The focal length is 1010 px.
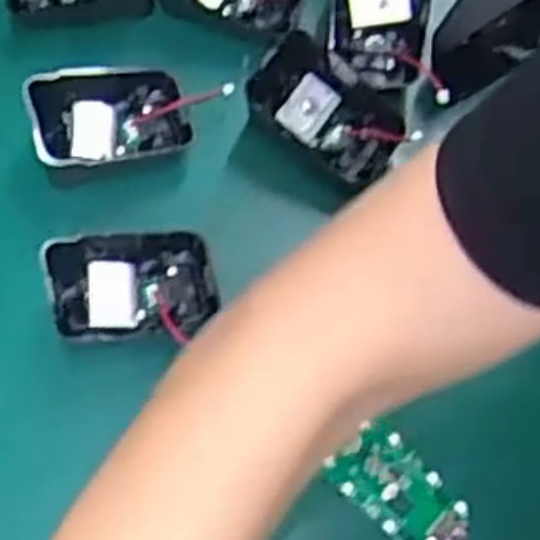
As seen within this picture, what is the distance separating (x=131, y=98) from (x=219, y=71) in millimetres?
51

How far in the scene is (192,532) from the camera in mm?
299

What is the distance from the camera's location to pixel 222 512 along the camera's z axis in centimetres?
29.7

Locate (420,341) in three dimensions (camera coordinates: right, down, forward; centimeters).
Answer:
(4.2, 2.0, 28.4)

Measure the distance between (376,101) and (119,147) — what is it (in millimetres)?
119

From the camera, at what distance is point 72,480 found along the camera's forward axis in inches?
16.93

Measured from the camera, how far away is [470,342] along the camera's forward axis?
11.26 inches

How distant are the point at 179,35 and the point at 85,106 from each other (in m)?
0.067

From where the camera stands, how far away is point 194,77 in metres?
0.483

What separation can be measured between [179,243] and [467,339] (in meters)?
0.174

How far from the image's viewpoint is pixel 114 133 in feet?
1.507

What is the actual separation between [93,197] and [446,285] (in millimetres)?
227

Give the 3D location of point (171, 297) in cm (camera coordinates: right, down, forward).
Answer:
(-4.1, 1.2, 42.9)

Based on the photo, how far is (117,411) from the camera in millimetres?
435

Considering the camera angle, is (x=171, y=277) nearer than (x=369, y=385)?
No

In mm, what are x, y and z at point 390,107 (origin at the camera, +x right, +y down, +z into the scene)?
(55, -74, 461)

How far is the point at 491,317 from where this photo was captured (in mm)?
280

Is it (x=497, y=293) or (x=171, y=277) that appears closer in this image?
(x=497, y=293)

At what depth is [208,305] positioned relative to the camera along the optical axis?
1.390 feet

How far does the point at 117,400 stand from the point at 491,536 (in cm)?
18.6
